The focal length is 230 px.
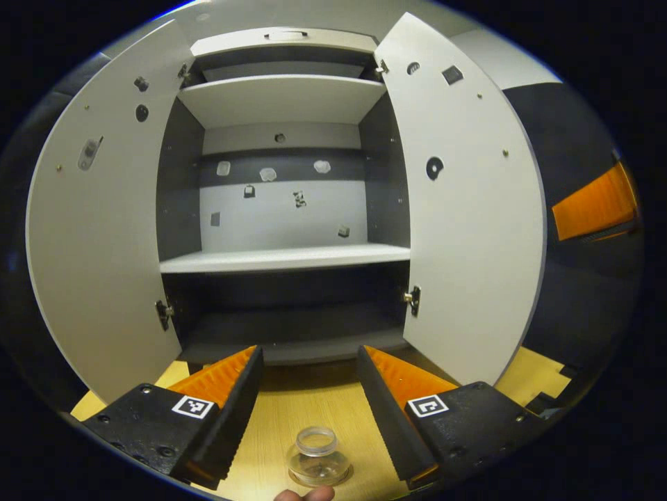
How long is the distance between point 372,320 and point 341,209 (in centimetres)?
36.1

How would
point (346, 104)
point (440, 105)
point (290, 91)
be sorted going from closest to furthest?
point (440, 105)
point (290, 91)
point (346, 104)

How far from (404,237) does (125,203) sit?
1.619 feet

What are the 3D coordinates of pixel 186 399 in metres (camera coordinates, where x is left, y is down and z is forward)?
(0.059, 0.071, 0.057)

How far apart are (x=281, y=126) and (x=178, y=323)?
0.66 meters

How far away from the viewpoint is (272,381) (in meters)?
0.41

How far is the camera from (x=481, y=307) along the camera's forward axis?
225 mm

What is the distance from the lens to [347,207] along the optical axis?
0.64 metres

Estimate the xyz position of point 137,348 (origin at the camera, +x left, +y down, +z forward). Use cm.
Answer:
(26.5, 15.6, 18.6)

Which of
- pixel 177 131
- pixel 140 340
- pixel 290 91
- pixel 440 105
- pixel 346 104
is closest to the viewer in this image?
pixel 140 340

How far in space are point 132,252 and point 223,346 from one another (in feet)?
0.84

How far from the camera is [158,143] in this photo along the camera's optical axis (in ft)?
0.85

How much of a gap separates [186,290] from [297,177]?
448 mm

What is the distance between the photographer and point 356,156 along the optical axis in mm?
633

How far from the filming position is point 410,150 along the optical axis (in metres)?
0.35

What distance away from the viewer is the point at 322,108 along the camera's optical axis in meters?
0.51

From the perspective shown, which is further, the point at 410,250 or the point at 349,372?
the point at 349,372

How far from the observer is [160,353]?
0.24 meters

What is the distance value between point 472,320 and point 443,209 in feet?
0.59

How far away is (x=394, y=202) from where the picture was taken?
0.47 metres

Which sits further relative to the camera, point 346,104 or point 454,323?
point 346,104

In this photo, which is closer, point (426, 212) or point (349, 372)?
point (426, 212)

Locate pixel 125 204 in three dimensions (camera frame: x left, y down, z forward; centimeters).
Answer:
(28.2, -7.5, 19.7)
